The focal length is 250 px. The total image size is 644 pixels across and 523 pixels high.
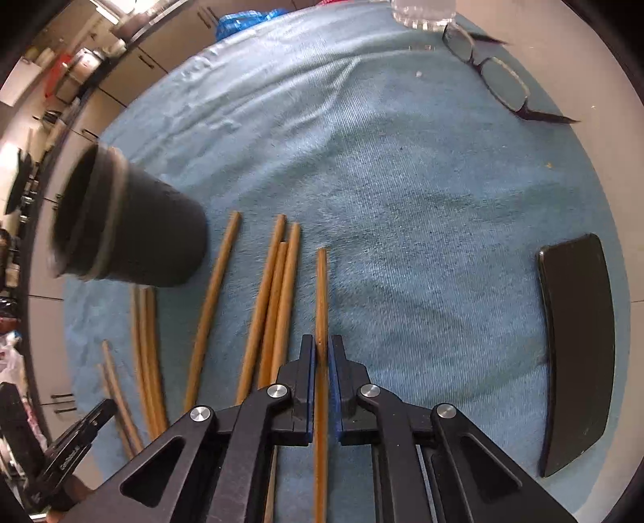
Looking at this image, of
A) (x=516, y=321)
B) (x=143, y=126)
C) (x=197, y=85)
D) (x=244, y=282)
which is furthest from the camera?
(x=143, y=126)

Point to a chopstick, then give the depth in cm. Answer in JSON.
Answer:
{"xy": [321, 298], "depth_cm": 13.4}

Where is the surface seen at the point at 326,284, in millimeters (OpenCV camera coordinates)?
(5, 3, 137)

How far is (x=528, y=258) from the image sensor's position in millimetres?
107

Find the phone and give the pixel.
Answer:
(574, 345)

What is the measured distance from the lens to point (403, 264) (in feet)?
0.421

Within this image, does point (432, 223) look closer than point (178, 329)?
Yes

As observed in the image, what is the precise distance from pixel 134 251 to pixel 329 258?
112 millimetres

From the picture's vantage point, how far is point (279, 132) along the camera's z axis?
16.2cm

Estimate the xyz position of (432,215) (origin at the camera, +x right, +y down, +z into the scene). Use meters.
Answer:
(0.065, -0.036, 0.127)

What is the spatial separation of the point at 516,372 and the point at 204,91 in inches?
15.13

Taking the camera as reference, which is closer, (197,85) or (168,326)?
(168,326)

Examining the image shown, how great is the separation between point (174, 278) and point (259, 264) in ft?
0.217

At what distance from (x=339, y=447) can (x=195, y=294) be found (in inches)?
5.54

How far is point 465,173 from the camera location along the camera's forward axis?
4.86 inches

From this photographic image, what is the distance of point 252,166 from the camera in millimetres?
164

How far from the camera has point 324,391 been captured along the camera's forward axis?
122mm

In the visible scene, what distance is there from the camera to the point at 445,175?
127mm

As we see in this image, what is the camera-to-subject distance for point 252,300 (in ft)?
0.489
